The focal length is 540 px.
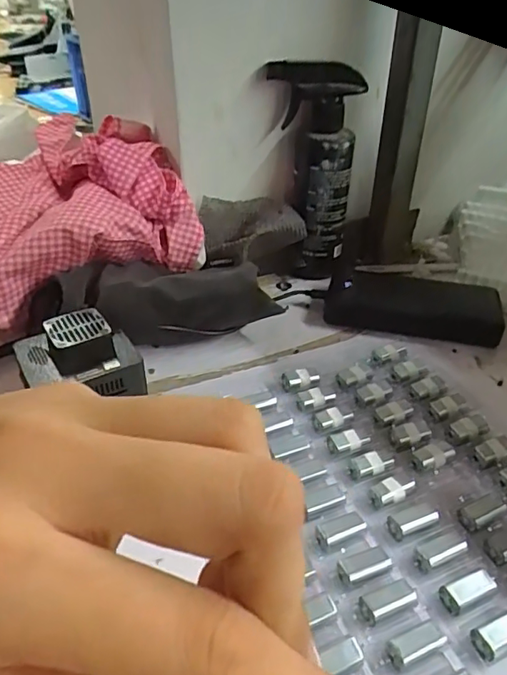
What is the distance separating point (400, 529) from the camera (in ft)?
1.047

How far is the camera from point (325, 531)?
12.38 inches

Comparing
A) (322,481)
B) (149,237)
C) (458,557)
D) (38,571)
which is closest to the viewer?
(38,571)

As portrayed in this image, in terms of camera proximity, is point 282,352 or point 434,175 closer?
point 282,352

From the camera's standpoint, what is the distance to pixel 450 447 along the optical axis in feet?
1.220

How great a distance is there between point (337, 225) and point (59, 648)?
1.645ft

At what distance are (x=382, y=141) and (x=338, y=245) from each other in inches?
4.33

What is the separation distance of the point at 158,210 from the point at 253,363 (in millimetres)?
158

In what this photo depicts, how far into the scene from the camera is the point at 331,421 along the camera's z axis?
1.274 ft

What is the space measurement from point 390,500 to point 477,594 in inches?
2.68

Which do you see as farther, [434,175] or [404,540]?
[434,175]

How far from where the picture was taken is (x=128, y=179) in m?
0.483

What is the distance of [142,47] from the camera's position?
2.219 ft

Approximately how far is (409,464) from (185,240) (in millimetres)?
280

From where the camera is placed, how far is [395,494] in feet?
1.106

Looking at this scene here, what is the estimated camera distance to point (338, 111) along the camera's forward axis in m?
0.504

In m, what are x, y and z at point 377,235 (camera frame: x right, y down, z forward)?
(0.134, -0.110, 0.586)

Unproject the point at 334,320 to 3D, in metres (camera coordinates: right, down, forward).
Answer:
(0.076, -0.016, 0.508)

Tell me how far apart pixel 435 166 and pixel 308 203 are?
0.203 meters

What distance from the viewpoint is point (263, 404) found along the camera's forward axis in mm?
404

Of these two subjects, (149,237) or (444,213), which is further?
(444,213)

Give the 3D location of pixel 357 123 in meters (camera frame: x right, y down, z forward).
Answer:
(0.100, -0.206, 0.521)

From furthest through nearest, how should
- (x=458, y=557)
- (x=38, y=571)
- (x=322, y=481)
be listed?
(x=322, y=481) → (x=458, y=557) → (x=38, y=571)
